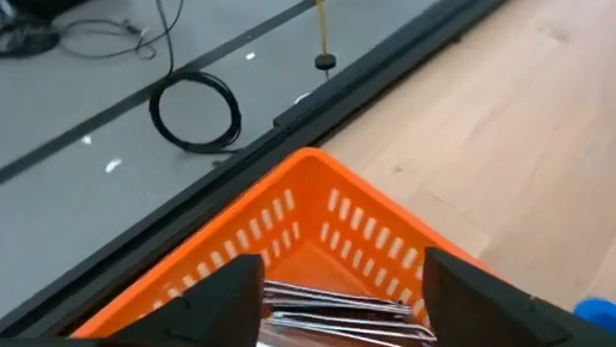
What is the distance between the orange tray at (x=315, y=207) and the silvery sticks at (x=339, y=315), measured point to point? Roughly is fine.
Answer:
About 5 centimeters
Point (x=531, y=42) further away than the silvery sticks at (x=339, y=315)? (Y/N)
Answer:
Y
Which of point (x=42, y=262) or point (x=74, y=314) is the shorter distance from the camera?
Answer:
Point (x=74, y=314)
What's the distance from my viewpoint to the orange tray at (x=315, y=207)? Roughly is fine.
Answer:
About 19 centimeters
